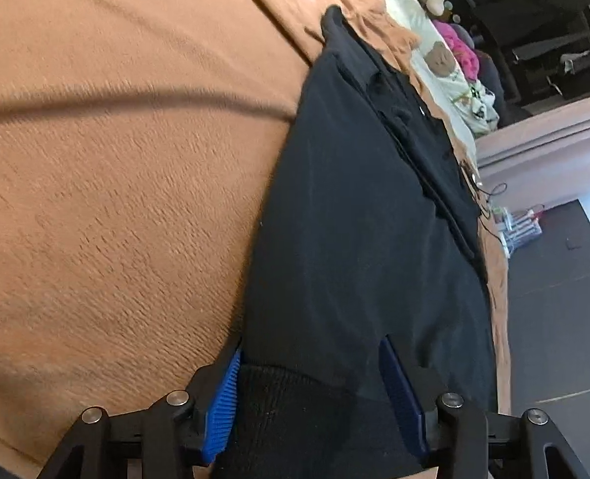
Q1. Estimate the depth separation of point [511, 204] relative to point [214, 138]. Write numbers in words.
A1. One thousand four hundred eighty-six millimetres

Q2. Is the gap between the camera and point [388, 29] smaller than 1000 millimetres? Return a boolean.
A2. True

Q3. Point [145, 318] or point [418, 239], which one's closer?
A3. Point [145, 318]

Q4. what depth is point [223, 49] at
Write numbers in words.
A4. One hundred sixty-five millimetres

